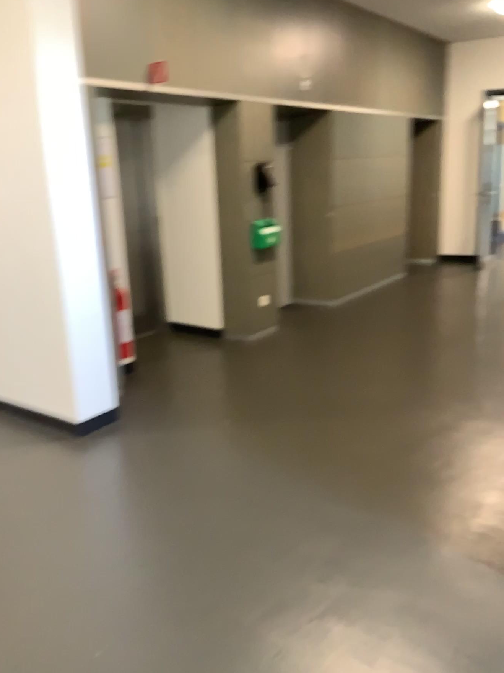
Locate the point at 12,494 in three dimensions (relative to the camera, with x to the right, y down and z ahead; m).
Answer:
(-1.20, 0.79, 3.13)

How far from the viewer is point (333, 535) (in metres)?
2.68

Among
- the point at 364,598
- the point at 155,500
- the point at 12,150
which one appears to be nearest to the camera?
the point at 364,598

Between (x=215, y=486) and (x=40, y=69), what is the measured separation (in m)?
2.37

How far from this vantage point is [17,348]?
3973 mm

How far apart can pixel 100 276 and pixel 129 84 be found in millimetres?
1283

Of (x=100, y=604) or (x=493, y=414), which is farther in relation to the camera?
(x=493, y=414)

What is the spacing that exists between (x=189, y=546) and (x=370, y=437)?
4.55 feet

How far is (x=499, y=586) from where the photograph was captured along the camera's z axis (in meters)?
2.31

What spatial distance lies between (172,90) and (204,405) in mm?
2254

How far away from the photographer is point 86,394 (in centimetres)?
382

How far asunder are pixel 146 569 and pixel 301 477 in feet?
3.22

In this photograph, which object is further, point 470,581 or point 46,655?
point 470,581

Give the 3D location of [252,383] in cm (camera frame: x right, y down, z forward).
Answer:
(1, 34, 461)

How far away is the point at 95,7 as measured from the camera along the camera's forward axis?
383 centimetres

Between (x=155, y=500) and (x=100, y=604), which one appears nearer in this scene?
(x=100, y=604)

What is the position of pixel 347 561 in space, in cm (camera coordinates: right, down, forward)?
(38, 89, 249)

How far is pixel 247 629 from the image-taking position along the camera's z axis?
215 centimetres

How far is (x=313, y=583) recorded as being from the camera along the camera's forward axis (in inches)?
93.3

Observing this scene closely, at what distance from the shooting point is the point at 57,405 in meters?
3.83

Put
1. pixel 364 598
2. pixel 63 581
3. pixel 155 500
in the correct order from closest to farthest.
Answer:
1. pixel 364 598
2. pixel 63 581
3. pixel 155 500

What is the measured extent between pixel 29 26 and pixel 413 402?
125 inches

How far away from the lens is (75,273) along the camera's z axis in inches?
143
